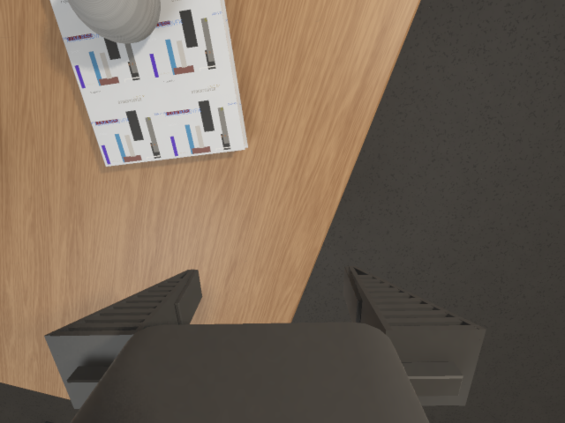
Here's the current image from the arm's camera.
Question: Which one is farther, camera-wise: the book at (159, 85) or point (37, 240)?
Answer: point (37, 240)

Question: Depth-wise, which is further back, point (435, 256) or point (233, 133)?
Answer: point (435, 256)

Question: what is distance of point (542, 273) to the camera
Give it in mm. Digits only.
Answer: 1024

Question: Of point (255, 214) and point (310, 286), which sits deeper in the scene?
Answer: point (310, 286)

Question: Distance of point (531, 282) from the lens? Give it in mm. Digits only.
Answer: 1039

